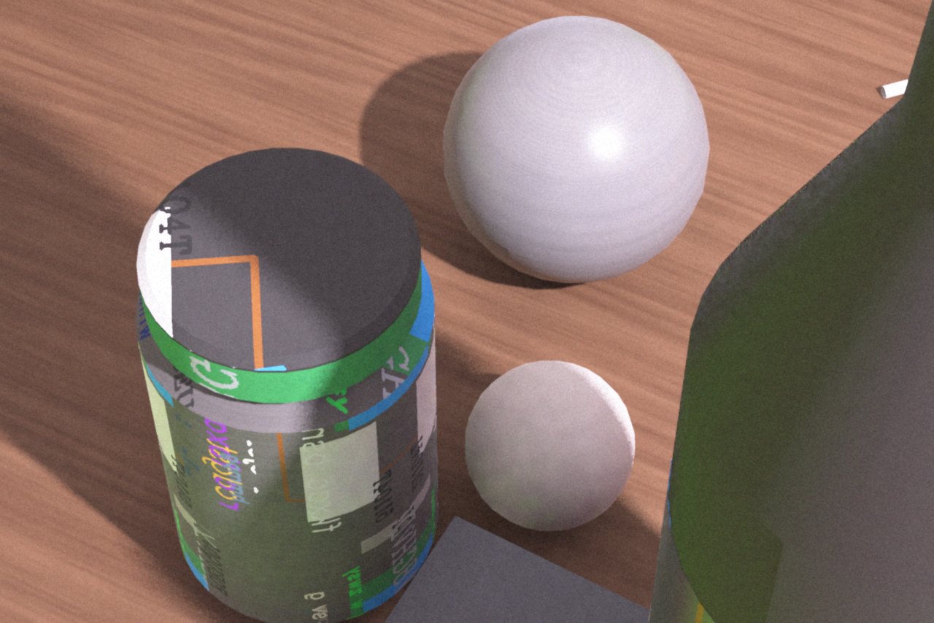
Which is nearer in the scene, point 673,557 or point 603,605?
point 673,557

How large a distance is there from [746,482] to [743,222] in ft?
0.91

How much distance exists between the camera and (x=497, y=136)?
1.688 feet

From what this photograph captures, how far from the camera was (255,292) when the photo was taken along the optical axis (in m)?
0.42

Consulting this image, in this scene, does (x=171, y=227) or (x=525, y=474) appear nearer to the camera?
(x=171, y=227)

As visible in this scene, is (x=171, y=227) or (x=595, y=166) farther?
(x=595, y=166)

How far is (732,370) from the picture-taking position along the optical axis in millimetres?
302

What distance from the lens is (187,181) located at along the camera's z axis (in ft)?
1.45

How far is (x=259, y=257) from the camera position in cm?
42.9

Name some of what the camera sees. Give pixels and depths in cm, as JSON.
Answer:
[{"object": "ball", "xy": [549, 446], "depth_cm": 48.5}]

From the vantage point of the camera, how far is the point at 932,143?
0.26 metres

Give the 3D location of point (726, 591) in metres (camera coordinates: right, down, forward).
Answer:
(0.039, 0.042, 0.321)

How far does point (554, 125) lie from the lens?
50.9 centimetres

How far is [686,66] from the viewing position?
23.77 inches

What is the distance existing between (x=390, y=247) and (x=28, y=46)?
217mm

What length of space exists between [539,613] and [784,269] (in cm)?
16.5

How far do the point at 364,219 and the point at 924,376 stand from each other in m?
0.18

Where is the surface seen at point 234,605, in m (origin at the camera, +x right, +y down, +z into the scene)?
(-0.053, 0.067, 0.493)
